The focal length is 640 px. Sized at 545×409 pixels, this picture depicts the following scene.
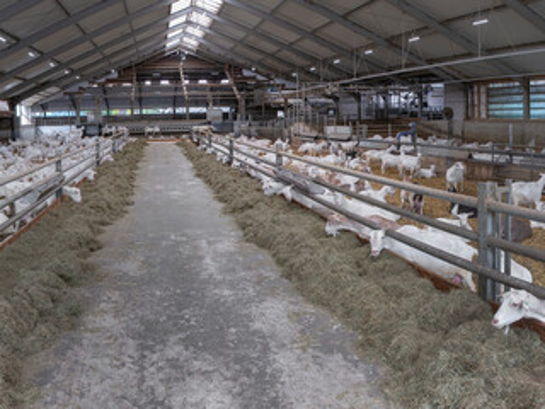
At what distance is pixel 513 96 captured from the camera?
3712 centimetres

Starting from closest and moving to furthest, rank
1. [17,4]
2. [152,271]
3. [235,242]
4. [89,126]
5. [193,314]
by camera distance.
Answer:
1. [193,314]
2. [152,271]
3. [235,242]
4. [17,4]
5. [89,126]

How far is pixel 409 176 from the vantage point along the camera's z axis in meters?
19.4

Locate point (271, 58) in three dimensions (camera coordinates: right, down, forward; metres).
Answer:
(-0.15, -11.21, 49.55)

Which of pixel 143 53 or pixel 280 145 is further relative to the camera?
pixel 143 53

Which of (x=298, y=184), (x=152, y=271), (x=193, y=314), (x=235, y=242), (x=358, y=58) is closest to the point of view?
(x=193, y=314)

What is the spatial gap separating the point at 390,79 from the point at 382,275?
41.9m

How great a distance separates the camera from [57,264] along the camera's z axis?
20.4 ft

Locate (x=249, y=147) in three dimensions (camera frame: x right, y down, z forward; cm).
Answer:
(-71, -170, 1909)

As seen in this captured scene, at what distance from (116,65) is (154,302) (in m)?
49.5

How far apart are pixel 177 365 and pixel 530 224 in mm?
7554

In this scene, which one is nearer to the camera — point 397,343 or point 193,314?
point 397,343

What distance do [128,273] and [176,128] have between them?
45934 millimetres

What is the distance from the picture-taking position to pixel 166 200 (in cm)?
1254

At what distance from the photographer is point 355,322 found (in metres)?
5.11

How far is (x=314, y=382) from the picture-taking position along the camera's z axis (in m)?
4.10

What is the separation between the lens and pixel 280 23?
34.7 m

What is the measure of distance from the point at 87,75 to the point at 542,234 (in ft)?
147

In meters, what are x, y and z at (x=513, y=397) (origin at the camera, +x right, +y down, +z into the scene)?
(1.26, 1.02, 3.55)

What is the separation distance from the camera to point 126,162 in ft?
69.1

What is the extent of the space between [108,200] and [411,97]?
45.5m

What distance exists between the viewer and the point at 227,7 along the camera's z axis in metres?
37.3

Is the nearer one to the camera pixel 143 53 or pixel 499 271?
pixel 499 271
